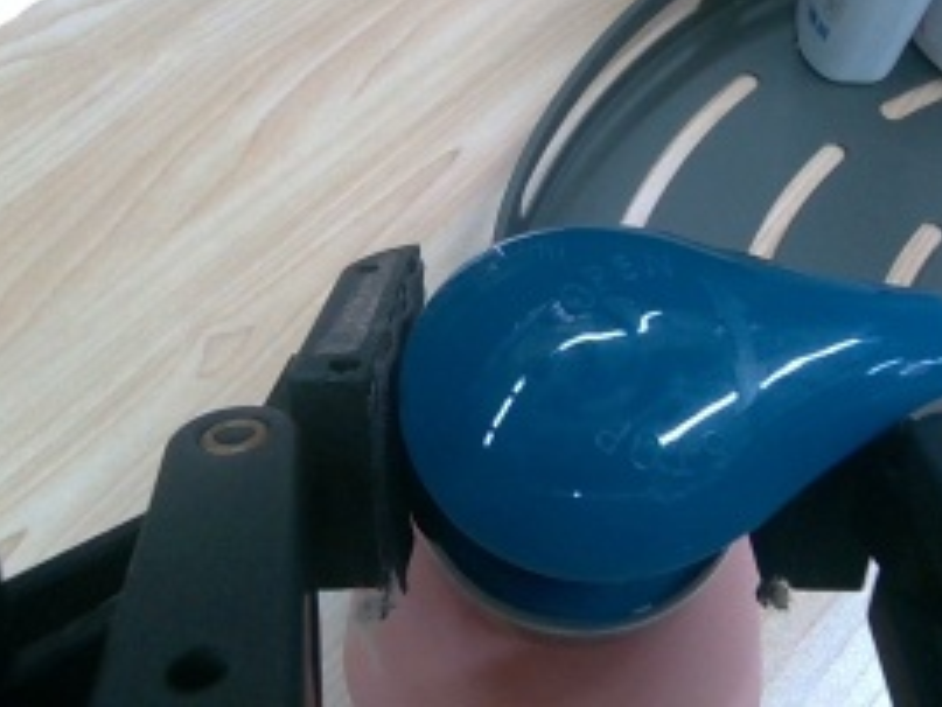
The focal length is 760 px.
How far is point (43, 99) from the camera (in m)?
0.291
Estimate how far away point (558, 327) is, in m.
0.078
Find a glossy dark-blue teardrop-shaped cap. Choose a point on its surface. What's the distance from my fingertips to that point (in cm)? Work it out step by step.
Where the fingertips would meet: pixel (559, 338), depth ≈ 11.4 cm
Glossy dark-blue teardrop-shaped cap: pixel (646, 379), depth ≈ 7.5 cm
Forward = object depth - fingertip depth = 7.5 - 11.4 = -3.9 cm
Right of the fingertips ≈ 0.5 cm
Down from the fingertips ≈ 0.2 cm
Distance = √(forward² + right² + down²) = √((-3.9)² + 0.5² + 0.2²) = 3.9 cm
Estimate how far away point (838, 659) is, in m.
0.185
